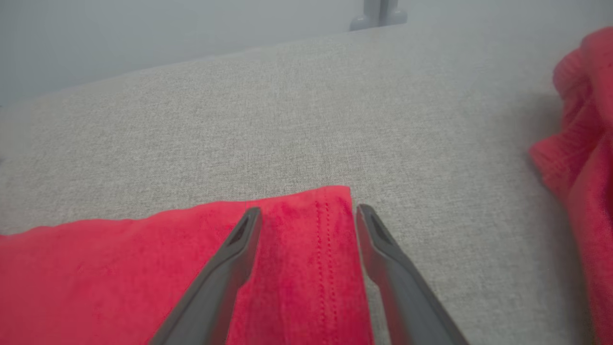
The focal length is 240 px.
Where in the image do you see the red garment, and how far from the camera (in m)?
(119, 268), 0.108 m

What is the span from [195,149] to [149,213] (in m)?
0.047

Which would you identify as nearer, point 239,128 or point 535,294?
point 535,294

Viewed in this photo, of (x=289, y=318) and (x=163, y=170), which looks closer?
(x=289, y=318)

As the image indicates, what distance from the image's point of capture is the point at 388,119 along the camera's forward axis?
13.7 cm

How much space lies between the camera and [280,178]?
0.127m

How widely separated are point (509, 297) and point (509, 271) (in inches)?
0.40

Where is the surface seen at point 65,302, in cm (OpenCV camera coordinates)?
(-11.0, 5.1, 10.3)

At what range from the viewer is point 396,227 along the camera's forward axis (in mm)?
105

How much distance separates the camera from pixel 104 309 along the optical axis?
100 millimetres

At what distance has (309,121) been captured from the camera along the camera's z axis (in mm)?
146

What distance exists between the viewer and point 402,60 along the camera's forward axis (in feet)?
0.550

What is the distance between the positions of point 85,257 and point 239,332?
3.46 inches

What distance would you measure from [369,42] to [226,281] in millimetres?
201

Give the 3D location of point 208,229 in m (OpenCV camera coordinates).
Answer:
(-0.047, 0.018, 0.114)

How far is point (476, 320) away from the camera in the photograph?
0.085 meters

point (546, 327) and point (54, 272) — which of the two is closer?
point (546, 327)

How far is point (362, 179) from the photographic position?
0.392 feet
